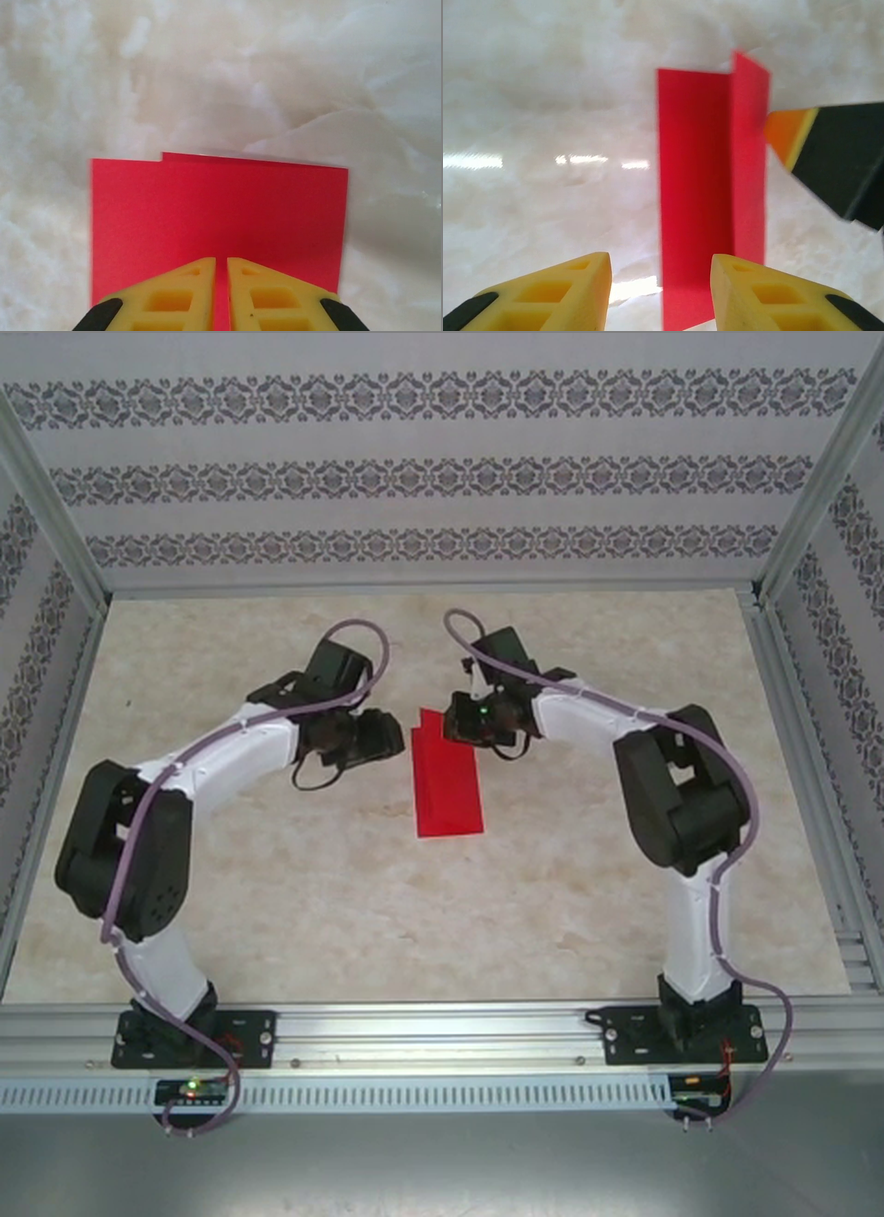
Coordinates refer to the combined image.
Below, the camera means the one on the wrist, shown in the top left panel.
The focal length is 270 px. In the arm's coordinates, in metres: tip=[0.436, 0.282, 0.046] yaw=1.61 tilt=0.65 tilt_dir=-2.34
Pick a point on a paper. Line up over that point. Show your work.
Paper: at (220, 207)
Where the gripper would land: (254, 247)
Gap right in the picture ≈ -0.017 m
Gap up in the picture ≈ 0.017 m
Picture right, in the arm's axes = (cos(yaw), sin(yaw)) = (cos(1.61), sin(1.61)) = (-0.039, 0.999)
Picture up, in the arm's axes = (-sin(yaw), cos(yaw)) = (-0.999, -0.039)
Move = gap right × picture right + gap up × picture up = -0.017 × (-0.039, 0.999) + 0.017 × (-0.999, -0.039) = (-0.016, -0.018) m
Target = tip + move = (0.436, 0.282) + (-0.016, -0.018) = (0.420, 0.264) m
Distance to move = √((-0.016)² + (-0.018)²) = 0.024 m
Lined up before moving (within 0.02 m)? 0.024 ≥ 0.02, so no
